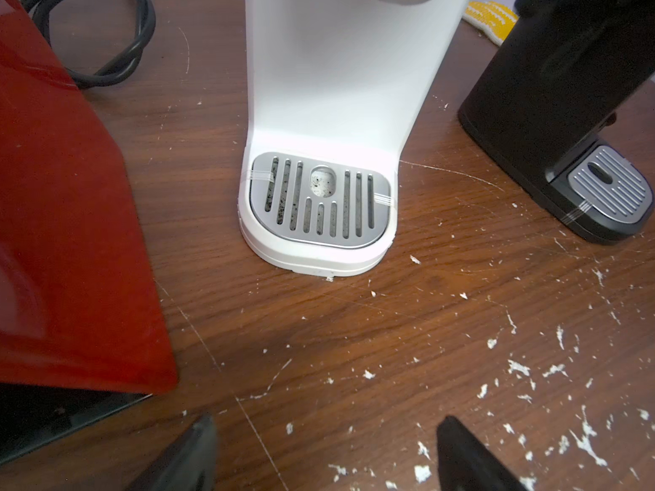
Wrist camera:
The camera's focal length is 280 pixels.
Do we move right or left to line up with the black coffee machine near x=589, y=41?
right
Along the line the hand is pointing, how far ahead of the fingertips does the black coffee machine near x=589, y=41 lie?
7.9in
